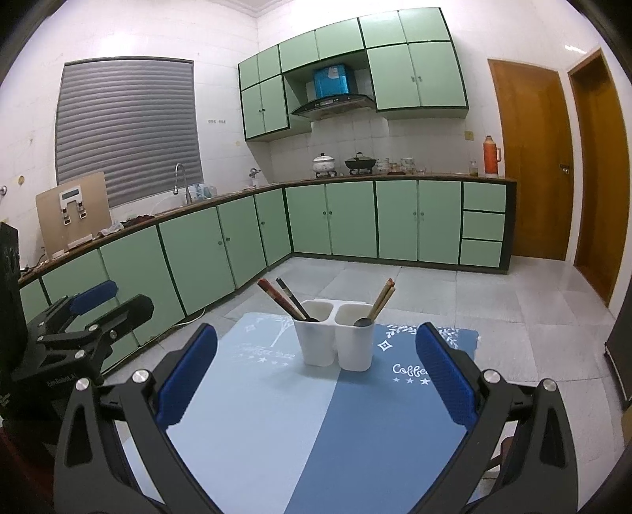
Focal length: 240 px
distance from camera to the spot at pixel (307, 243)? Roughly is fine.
2.5 meters
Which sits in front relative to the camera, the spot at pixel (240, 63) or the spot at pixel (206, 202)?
the spot at pixel (206, 202)
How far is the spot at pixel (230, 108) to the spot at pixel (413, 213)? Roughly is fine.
2.2 meters
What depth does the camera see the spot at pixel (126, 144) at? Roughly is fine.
1.4 meters
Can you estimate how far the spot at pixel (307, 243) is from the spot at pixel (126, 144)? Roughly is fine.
2.0 meters
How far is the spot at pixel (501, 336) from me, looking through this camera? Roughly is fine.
1.0 meters
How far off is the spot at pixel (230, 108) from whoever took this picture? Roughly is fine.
2.2 meters
